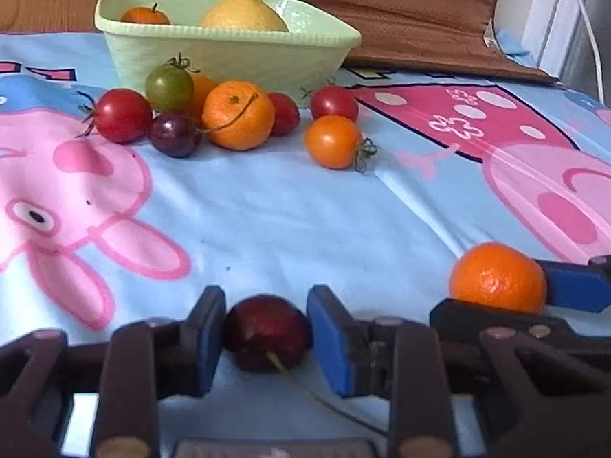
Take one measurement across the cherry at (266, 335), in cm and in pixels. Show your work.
True size ≈ 2.3 cm
Opposite edges: (266, 294), (266, 373)
Size in the image = 373 - 294 = 79 px
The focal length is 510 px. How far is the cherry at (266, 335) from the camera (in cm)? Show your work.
Distance from the camera = focal length × true size / size in the image = 510 × 2.3 / 79 = 14.8 cm
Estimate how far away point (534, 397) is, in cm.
6.6
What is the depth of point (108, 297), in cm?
16.3
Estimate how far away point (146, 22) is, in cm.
37.2
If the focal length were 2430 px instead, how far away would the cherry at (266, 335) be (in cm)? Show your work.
Distance from the camera = focal length × true size / size in the image = 2430 × 2.3 / 79 = 70.7 cm
